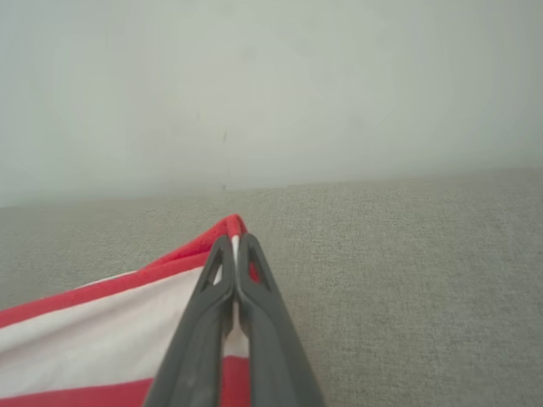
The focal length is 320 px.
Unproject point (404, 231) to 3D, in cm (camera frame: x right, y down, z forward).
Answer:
(10.8, 2.3, 25.9)

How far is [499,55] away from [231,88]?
0.305 metres

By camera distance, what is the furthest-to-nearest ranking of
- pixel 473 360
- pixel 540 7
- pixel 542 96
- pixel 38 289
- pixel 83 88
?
pixel 83 88, pixel 542 96, pixel 540 7, pixel 38 289, pixel 473 360

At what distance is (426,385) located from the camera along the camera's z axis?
0.157 meters

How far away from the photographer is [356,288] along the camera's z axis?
216 mm

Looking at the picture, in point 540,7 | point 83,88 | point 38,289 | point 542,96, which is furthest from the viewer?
point 83,88

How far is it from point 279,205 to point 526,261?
0.204m

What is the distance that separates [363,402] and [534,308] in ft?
0.391

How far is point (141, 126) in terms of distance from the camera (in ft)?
1.553

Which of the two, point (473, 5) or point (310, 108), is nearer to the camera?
point (473, 5)

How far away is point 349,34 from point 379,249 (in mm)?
255

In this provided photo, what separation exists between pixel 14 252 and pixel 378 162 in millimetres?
483

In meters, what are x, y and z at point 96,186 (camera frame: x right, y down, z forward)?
(-0.320, -0.032, 0.554)

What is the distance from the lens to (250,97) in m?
0.426

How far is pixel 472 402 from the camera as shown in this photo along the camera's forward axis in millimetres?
148

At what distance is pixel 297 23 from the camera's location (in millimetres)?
371

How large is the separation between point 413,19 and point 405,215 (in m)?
0.221

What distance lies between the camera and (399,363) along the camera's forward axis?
16.9cm

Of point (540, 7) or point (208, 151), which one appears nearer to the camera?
point (540, 7)

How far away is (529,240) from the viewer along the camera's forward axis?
0.754 feet

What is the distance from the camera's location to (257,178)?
0.497m

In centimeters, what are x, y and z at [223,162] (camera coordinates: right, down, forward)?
(-7.5, -6.3, 48.8)

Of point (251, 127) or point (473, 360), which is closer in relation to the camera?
point (473, 360)
